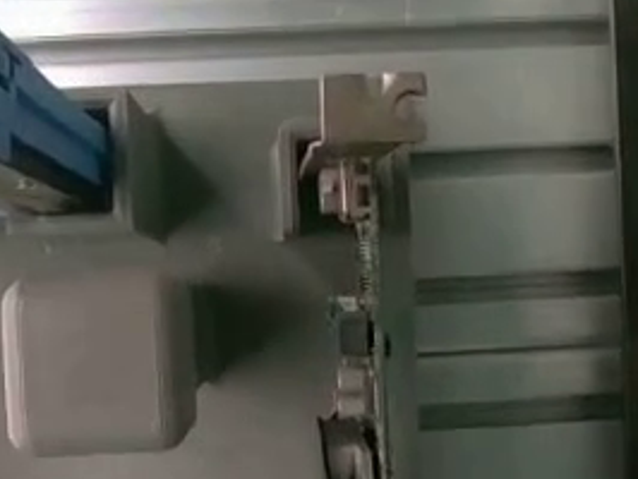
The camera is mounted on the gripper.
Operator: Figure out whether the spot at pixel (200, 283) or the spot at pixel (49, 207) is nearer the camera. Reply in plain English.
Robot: It's the spot at pixel (49, 207).
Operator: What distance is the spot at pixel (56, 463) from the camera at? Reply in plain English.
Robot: It's roughly 28.8 centimetres from the lens.
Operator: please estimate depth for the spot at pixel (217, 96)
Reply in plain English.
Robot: Estimated at 29.6 centimetres.
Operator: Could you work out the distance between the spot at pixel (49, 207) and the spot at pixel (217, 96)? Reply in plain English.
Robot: 7.3 centimetres
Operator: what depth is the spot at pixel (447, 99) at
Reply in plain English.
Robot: Looks like 30.2 centimetres.
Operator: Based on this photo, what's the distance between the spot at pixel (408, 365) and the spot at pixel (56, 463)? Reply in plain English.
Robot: About 11.3 centimetres apart.
